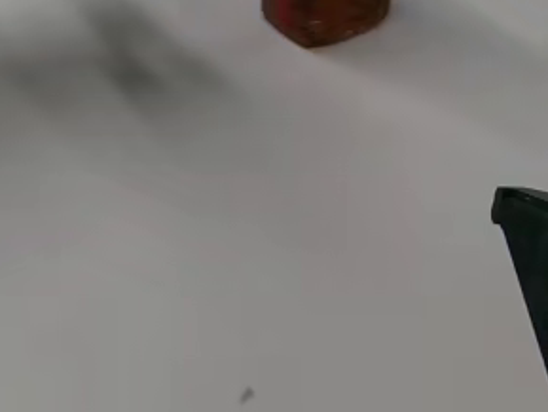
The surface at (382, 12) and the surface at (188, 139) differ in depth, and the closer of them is the surface at (188, 139).
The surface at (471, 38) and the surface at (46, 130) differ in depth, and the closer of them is the surface at (46, 130).
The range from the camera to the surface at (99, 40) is 35.7 centimetres.
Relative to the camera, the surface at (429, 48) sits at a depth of 35.8 centimetres.
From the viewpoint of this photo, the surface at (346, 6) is 34.7 centimetres away.
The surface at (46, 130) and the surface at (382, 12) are 16.9 centimetres apart.
